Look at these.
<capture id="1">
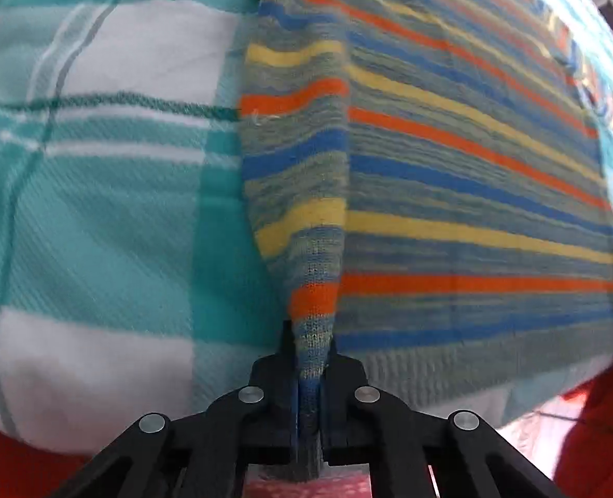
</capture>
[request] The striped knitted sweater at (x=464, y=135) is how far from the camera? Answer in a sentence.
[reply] The distance from the camera to the striped knitted sweater at (x=464, y=135) is 0.179 metres.
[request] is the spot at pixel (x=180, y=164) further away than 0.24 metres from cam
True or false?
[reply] false
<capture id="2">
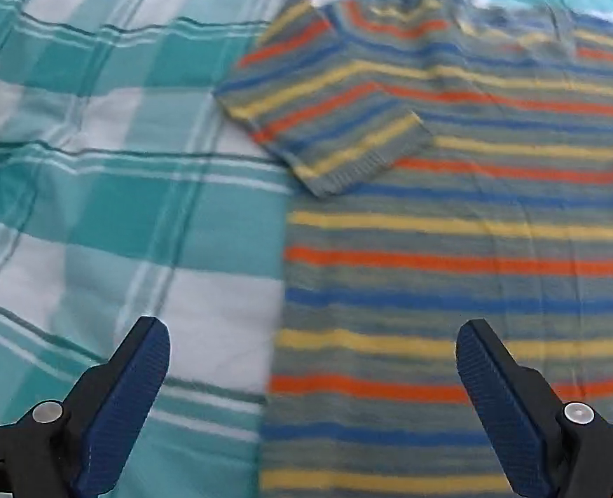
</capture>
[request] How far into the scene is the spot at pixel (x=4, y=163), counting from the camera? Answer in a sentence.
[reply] The scene depth at the spot at pixel (x=4, y=163) is 0.353 metres.
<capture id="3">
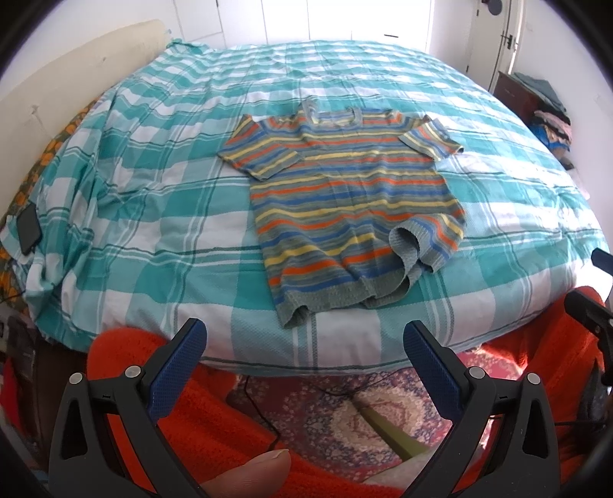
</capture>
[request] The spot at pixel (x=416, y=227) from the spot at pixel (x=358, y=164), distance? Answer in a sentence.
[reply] From the spot at pixel (x=416, y=227) to the spot at pixel (x=358, y=164) it is 0.197 metres.
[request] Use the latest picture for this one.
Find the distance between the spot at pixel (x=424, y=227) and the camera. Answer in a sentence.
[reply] The camera is separated from the spot at pixel (x=424, y=227) by 0.282 metres.
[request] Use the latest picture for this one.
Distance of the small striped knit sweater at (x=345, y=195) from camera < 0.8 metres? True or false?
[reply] true
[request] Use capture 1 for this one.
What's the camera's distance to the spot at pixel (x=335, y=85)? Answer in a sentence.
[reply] Relative to the camera, the spot at pixel (x=335, y=85) sits at a depth of 0.134 metres.
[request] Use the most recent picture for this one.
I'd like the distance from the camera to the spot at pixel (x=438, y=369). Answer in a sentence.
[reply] The range from the camera to the spot at pixel (x=438, y=369) is 0.073 metres.
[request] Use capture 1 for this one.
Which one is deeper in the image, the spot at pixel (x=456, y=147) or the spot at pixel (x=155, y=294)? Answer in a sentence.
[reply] As for the spot at pixel (x=155, y=294) and the spot at pixel (x=456, y=147), the farther away is the spot at pixel (x=456, y=147).
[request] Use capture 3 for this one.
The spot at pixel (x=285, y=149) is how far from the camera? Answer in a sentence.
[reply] From the lens, the spot at pixel (x=285, y=149) is about 0.453 metres away.
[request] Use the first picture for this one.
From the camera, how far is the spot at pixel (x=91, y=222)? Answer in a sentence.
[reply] The estimated depth of the spot at pixel (x=91, y=222) from the camera is 0.109 metres.
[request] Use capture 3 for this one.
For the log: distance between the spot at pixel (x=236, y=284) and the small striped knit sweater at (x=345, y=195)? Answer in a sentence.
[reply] The Euclidean distance from the spot at pixel (x=236, y=284) to the small striped knit sweater at (x=345, y=195) measures 0.214 metres.
